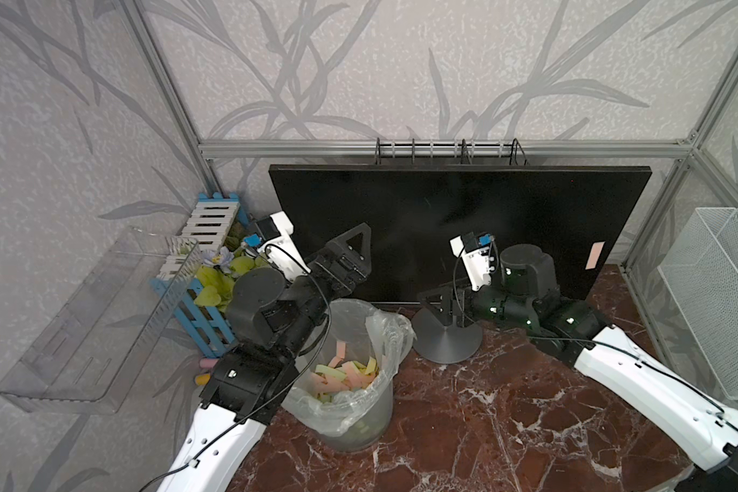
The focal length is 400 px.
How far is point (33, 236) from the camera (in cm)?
58.1
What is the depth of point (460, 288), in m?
0.60
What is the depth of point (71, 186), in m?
0.65
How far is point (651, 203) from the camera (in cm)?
111.5
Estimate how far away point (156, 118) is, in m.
0.84
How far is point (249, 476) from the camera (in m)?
0.84
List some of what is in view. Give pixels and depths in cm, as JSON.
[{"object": "blue white picket planter", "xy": [208, 226], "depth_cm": 93.8}, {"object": "clear plastic tray", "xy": [94, 351], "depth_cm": 69.3}, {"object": "pink sticky note right side", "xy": [592, 262], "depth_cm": 79.1}, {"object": "black wire rack behind monitor", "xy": [469, 151], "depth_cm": 94.5}]
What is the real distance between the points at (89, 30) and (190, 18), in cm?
17.2
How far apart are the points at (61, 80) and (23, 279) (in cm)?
32.2
